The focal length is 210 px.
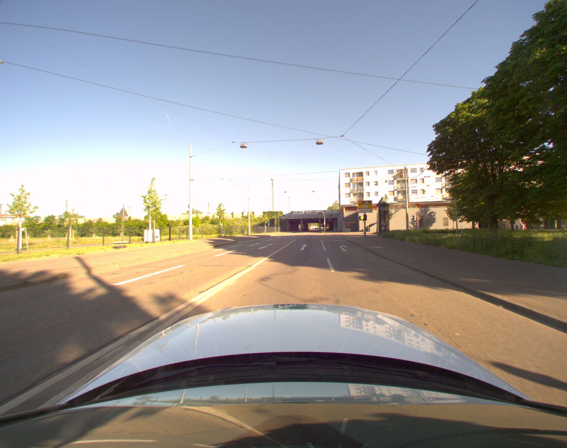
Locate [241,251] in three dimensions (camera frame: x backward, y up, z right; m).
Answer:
(-14.22, -1.86, -3.07)

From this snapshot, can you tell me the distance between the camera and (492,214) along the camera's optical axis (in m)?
17.2

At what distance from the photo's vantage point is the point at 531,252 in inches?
313

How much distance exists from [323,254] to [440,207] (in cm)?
5304

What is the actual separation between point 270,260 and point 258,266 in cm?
154

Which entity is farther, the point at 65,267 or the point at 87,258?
the point at 87,258

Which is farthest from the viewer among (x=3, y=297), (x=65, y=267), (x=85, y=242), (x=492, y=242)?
(x=85, y=242)

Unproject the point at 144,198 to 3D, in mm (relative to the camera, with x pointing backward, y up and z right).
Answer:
(-18810, 2145, -12696)

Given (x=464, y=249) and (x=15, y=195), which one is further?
(x=15, y=195)

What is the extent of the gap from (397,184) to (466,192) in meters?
39.3

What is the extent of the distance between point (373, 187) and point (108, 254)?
188ft

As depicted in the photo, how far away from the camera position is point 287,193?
136 ft

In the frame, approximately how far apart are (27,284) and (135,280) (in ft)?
10.7

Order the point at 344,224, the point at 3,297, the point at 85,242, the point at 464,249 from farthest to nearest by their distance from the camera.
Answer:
the point at 344,224 > the point at 85,242 > the point at 464,249 > the point at 3,297

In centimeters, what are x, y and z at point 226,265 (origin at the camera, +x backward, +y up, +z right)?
(-855, -169, -244)

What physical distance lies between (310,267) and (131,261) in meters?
8.56

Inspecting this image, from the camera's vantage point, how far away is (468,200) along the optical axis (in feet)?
63.4

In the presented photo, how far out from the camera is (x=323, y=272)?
22.7ft

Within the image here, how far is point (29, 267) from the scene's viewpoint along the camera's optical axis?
26.2ft

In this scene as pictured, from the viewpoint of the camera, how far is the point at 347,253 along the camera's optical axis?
40.8ft

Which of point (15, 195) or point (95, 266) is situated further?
point (15, 195)

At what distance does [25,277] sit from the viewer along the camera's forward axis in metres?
6.68

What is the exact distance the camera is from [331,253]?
11969 mm
